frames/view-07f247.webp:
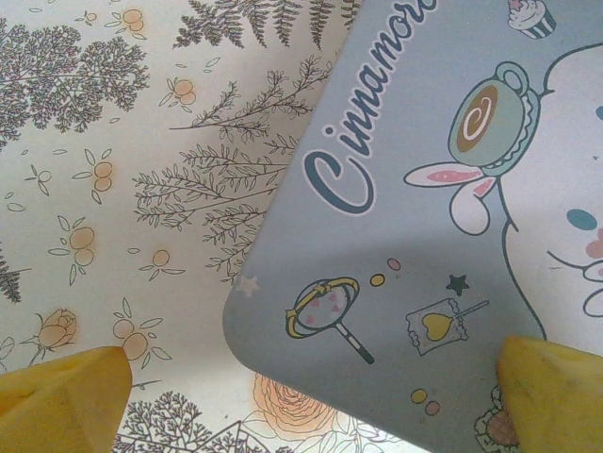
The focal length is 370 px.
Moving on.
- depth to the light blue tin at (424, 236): 9.8 cm.
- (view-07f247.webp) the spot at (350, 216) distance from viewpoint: 9.9 cm.
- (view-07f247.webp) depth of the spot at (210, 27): 21.1 cm.
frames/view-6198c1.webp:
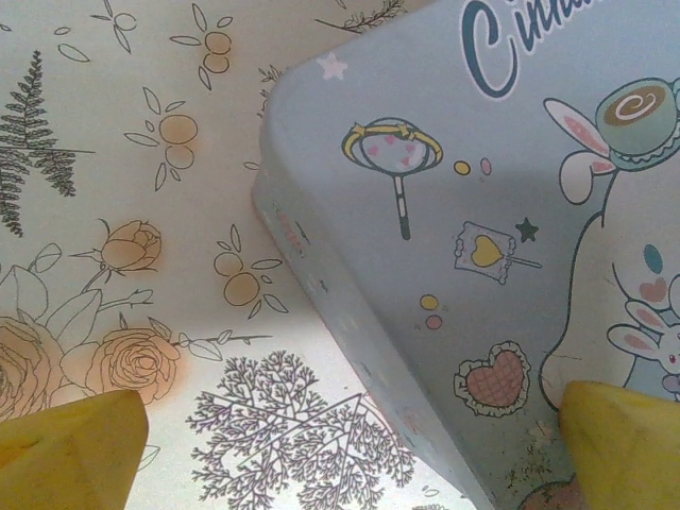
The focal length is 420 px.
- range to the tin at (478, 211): 9.2 cm.
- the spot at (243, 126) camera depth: 15.4 cm.
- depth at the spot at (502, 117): 9.5 cm.
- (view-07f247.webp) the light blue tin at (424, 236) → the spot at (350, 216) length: 2.0 cm.
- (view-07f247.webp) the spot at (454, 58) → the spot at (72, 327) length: 19.6 cm.
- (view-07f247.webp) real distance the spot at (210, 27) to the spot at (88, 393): 20.1 cm.
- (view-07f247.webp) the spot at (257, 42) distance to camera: 20.7 cm.
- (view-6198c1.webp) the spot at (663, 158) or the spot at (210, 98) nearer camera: The spot at (663, 158).
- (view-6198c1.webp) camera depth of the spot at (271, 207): 12.4 cm.
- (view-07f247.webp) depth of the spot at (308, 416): 16.1 cm.
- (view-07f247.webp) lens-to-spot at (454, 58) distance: 10.8 cm.
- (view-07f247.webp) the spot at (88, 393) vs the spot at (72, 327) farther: The spot at (72, 327).
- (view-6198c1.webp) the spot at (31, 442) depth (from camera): 7.1 cm.
